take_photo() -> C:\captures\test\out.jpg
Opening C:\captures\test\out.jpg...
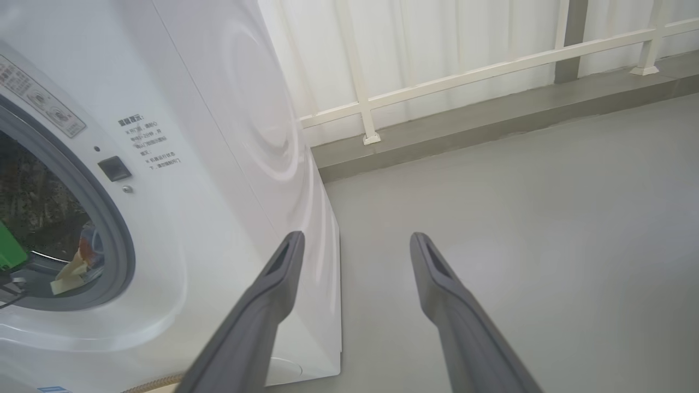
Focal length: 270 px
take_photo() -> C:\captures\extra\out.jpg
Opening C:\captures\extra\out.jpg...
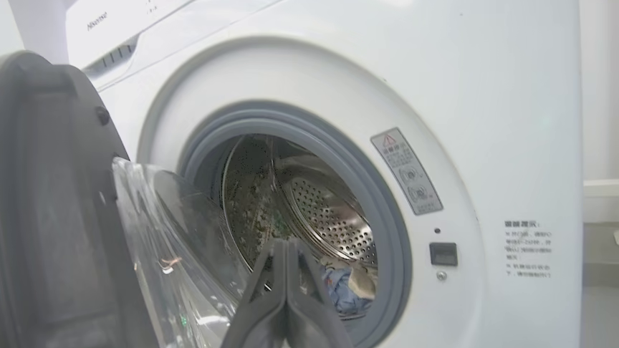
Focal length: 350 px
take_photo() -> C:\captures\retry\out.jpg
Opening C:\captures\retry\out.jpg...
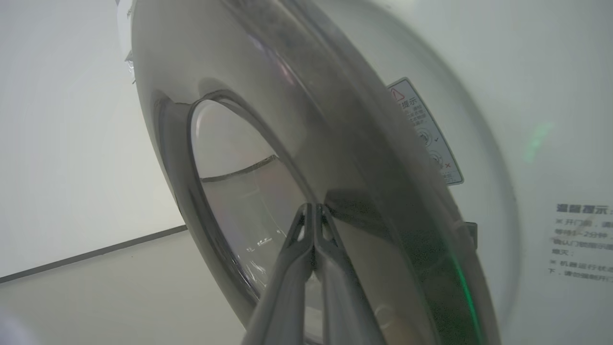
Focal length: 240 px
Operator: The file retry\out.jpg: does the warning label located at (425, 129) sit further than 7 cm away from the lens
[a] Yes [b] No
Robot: [a]
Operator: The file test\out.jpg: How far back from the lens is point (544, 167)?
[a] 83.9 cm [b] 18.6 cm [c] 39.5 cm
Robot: [a]
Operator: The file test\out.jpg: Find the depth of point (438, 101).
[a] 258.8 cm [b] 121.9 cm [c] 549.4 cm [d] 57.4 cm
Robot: [b]
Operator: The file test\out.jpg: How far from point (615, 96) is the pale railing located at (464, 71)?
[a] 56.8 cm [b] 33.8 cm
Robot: [a]
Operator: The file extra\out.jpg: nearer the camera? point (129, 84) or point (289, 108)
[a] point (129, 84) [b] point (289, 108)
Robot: [b]
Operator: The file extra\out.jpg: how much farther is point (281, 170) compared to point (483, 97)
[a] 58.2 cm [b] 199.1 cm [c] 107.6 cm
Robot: [a]
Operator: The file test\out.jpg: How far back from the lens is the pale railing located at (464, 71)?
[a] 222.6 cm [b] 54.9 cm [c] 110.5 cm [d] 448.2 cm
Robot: [c]
